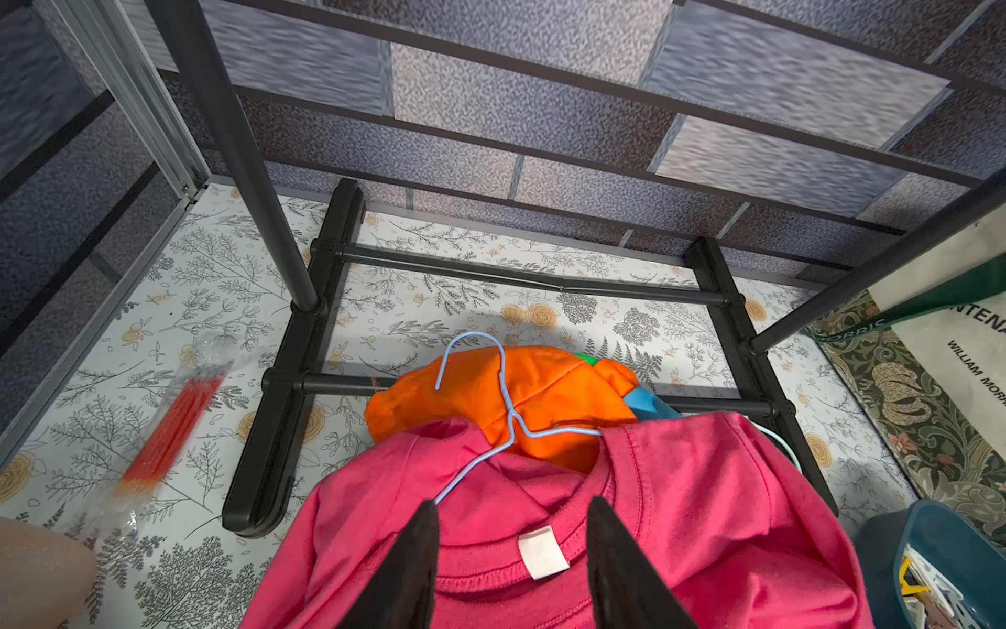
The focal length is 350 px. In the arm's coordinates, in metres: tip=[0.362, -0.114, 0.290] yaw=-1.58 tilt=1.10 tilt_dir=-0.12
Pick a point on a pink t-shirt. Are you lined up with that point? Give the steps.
Pink t-shirt: pixel (739, 535)
Where the gripper would land, going straight down: (453, 551)
Offset right in the image ≈ 0.191 m
Offset up in the image ≈ 0.009 m
Image right, in the arm's axes = (cos(yaw), sin(yaw)) = (cos(-1.58), sin(-1.58)) = (-0.009, -1.000)
Image up, in the arm's axes = (-sin(yaw), cos(yaw)) = (1.000, -0.009)
Move = offset right · image right + offset up · image up = 0.191 · (-0.009, -1.000) + 0.009 · (1.000, -0.009) = (0.007, -0.191) m
New position = tip + move = (0.362, -0.114) + (0.007, -0.191) = (0.369, -0.305) m
Distance to move = √(0.007² + (-0.191)²) = 0.191 m
Lined up (within 0.02 m)? 0.191 ≥ 0.02, so no
